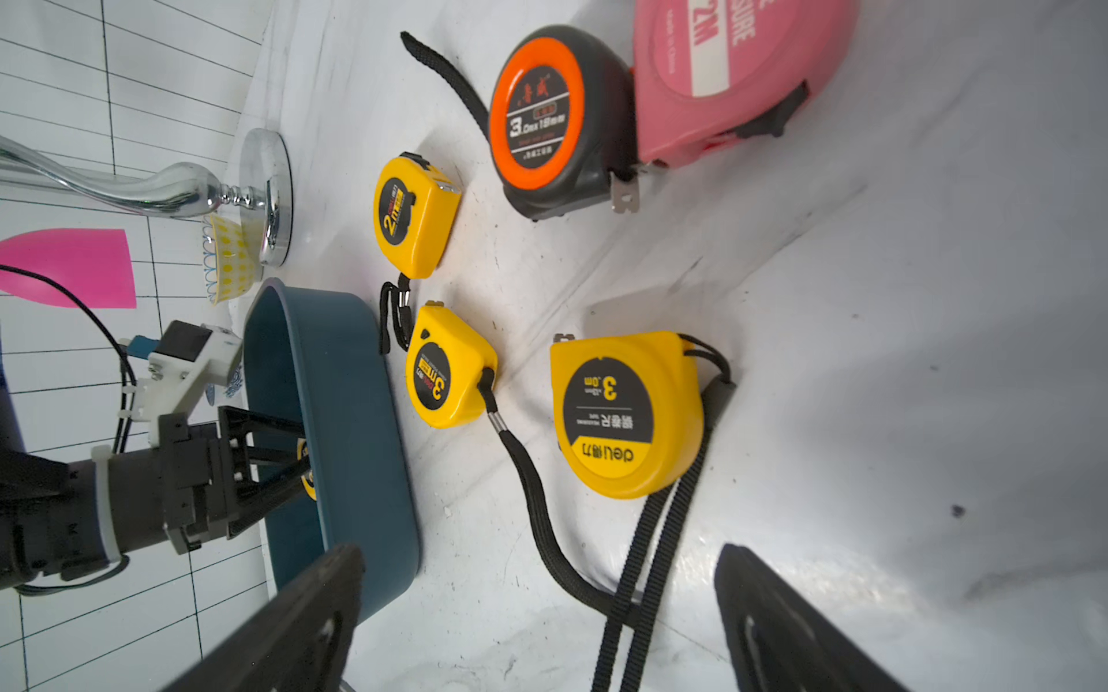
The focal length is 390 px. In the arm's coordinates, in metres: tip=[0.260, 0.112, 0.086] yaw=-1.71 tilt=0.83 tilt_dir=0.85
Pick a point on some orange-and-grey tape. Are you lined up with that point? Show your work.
Orange-and-grey tape: at (543, 120)
Where the gripper would land if it went straight down: (637, 503)
Gap right in the image ≈ -0.031 m
Gap up in the image ≈ 0.123 m
Image right, in the arm's axes = (cos(yaw), sin(yaw)) = (cos(-1.71), sin(-1.71)) = (-0.139, -0.990)
Image up, in the arm's axes = (-sin(yaw), cos(yaw)) = (0.990, -0.139)
Move = gap right × image right + gap up × image up = -0.031 × (-0.139, -0.990) + 0.123 × (0.990, -0.139) = (0.126, 0.014) m
Goal = tip + move = (0.260, 0.112) + (0.126, 0.014) = (0.386, 0.126) m
Length of the move = √(0.126² + 0.014²) = 0.127 m
Lined up (within 0.02 m)? 0.127 ≥ 0.02, so no
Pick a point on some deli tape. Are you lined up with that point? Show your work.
Deli tape: at (624, 413)
Where the gripper would land if it went straight down: (637, 503)
Gap right in the image ≈ -0.005 m
Gap up in the image ≈ 0.029 m
Image right, in the arm's axes = (cos(yaw), sin(yaw)) = (cos(-1.71), sin(-1.71)) = (-0.139, -0.990)
Image up, in the arm's axes = (-sin(yaw), cos(yaw)) = (0.990, -0.139)
Move = gap right × image right + gap up × image up = -0.005 × (-0.139, -0.990) + 0.029 × (0.990, -0.139) = (0.029, 0.001) m
Goal = tip + move = (0.260, 0.112) + (0.029, 0.001) = (0.289, 0.113) m
Length of the move = √(0.029² + 0.001²) = 0.029 m
Lined up (within 0.02 m)? 0.029 ≥ 0.02, so no
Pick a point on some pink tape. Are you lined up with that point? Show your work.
Pink tape: at (737, 78)
Where the gripper would land if it went straight down: (637, 503)
Gap right in the image ≈ 0.028 m
Gap up in the image ≈ 0.120 m
Image right, in the arm's axes = (cos(yaw), sin(yaw)) = (cos(-1.71), sin(-1.71)) = (-0.139, -0.990)
Image up, in the arm's axes = (-sin(yaw), cos(yaw)) = (0.990, -0.139)
Move = gap right × image right + gap up × image up = 0.028 × (-0.139, -0.990) + 0.120 × (0.990, -0.139) = (0.115, -0.044) m
Goal = tip + move = (0.260, 0.112) + (0.115, -0.044) = (0.375, 0.068) m
Length of the move = √(0.115² + (-0.044)²) = 0.123 m
Lined up (within 0.02 m)? 0.123 ≥ 0.02, so no
